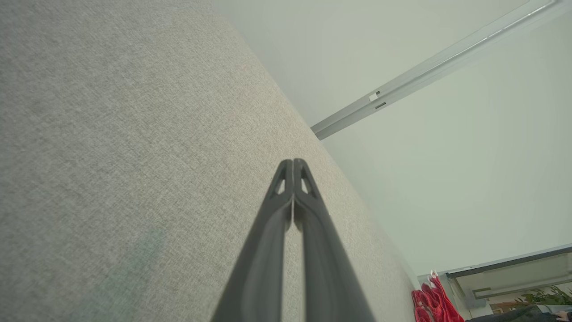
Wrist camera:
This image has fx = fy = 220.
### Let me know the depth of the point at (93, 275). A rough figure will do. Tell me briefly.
Close to 11 centimeters.

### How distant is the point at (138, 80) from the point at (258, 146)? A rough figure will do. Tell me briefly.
Close to 13 centimeters.

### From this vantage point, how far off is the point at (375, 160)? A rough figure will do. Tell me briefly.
I'd estimate 82 centimeters.

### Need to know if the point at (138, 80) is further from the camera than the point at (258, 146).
Nope.

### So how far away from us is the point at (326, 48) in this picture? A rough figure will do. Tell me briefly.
Roughly 63 centimeters from the viewpoint.

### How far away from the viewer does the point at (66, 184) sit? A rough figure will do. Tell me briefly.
I'd say 11 centimeters.

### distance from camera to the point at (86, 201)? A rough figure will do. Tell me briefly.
It's 12 centimeters away.

